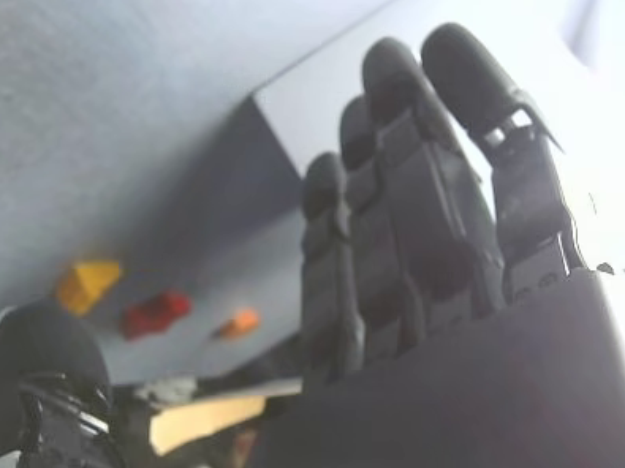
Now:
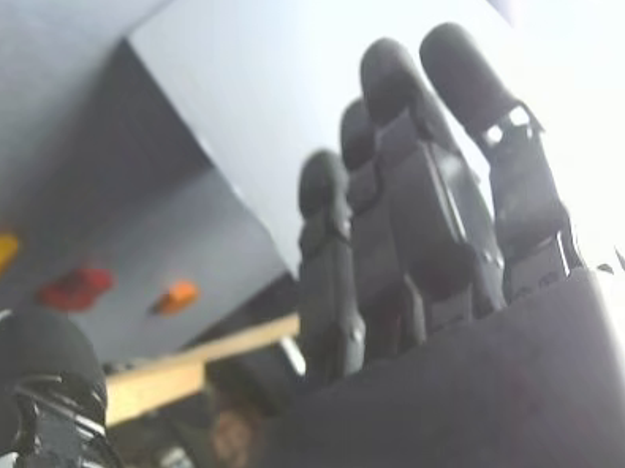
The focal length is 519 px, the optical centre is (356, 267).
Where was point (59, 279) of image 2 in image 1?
[146, 302]
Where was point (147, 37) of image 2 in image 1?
[271, 94]
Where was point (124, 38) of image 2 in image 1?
[250, 96]
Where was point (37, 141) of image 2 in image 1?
[157, 182]
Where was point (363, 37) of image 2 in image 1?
hidden
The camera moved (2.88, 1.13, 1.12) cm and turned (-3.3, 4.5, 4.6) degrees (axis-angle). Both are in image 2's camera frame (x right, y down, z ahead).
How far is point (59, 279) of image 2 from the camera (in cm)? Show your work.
Match in image 1: (146, 302)
Lens distortion: small
With the camera's turn undone = (146, 302) rotated by (3.3, -4.5, -4.6) degrees = (100, 292)
Shift in x = 100 - 59 = 41 px
Pixels from centre = 100 - 356 = -256 px
Depth = (focal length * move right - pixels from centre * move ahead) / shift = (519 * 2.88 - (-256) * 1.12) / 41 = (1494.72 - (-286.72)) / 41 = 1781.44 / 41 = 43.4 cm
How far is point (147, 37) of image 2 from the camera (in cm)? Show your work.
Match in image 1: (271, 94)
Lens distortion: small
With the camera's turn undone = (271, 94) rotated by (3.3, -4.5, -4.6) degrees = (211, 66)
Shift in x = 211 - 147 = 64 px
Pixels from centre = 211 - 356 = -145 px
Depth = (focal length * move right - pixels from centre * move ahead) / shift = (519 * 2.88 - (-145) * 1.12) / 64 = (1494.72 - (-162.4)) / 64 = 1657.12 / 64 = 25.9 cm
